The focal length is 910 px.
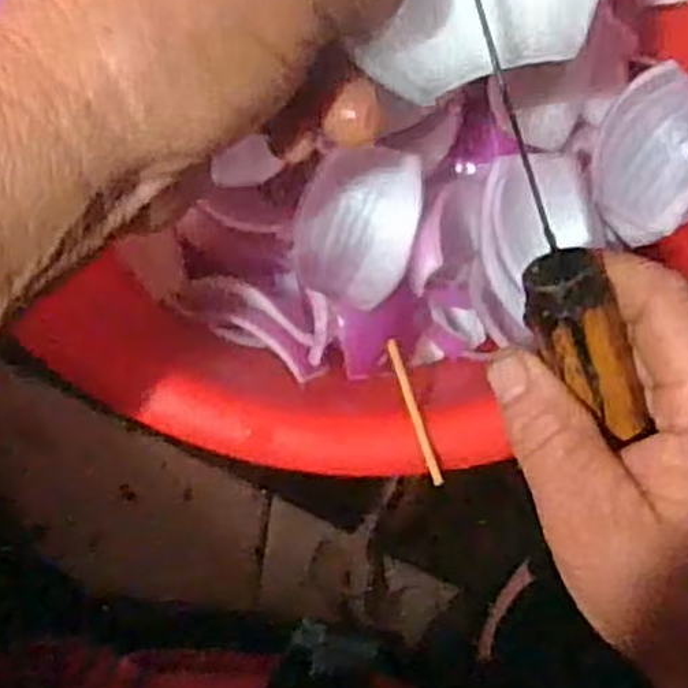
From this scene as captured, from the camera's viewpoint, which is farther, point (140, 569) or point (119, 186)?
point (140, 569)

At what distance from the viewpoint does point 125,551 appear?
2.132ft

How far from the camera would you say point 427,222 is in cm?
32.6

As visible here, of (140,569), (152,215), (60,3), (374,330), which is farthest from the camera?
(140,569)

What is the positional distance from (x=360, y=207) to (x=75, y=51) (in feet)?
0.50

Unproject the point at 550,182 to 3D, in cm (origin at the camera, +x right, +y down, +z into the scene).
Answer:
(7.7, -6.0, 34.4)

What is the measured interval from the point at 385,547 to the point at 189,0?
54.3cm

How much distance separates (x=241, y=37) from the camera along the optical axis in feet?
0.63

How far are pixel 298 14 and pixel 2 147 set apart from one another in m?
0.07

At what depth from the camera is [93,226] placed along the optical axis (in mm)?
207

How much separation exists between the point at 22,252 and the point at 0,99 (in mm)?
32

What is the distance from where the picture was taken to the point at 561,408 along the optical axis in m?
0.27

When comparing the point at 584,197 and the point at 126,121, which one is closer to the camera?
the point at 126,121

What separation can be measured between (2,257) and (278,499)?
499mm

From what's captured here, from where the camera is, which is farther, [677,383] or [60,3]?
[677,383]

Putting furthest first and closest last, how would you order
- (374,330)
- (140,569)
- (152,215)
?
(140,569), (374,330), (152,215)

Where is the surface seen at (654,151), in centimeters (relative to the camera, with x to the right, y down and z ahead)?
(11.8, -7.3, 35.3)

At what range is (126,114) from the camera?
19.1 centimetres

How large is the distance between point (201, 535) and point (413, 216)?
40.9 centimetres

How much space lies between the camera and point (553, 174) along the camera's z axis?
0.34 meters

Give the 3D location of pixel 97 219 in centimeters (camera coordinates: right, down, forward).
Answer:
(-5.6, -2.8, 20.7)

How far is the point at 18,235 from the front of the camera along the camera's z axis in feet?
0.64

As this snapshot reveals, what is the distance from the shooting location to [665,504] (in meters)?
0.24
